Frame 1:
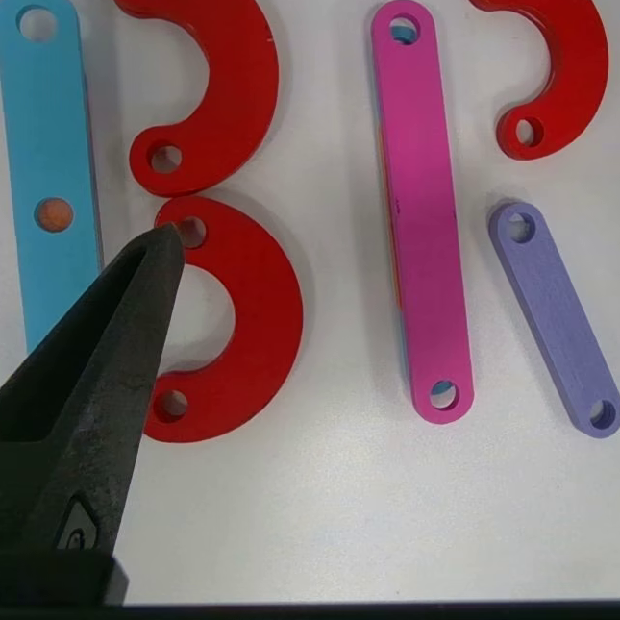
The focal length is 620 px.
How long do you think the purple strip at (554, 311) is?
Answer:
It's about 8.9 cm long.
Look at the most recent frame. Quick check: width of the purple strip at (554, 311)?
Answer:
About 2.0 cm, judging by the image.
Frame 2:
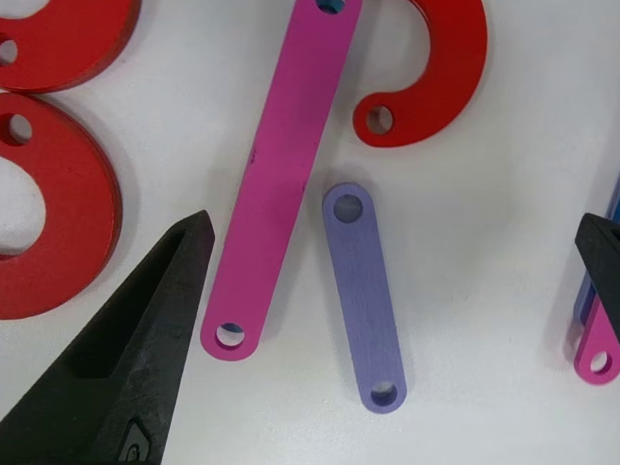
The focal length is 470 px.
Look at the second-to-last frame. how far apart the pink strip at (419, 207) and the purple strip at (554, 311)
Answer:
I'd say 5.9 cm.
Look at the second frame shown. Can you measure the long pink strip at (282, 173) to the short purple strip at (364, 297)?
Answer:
Roughly 5.2 cm in a straight line.
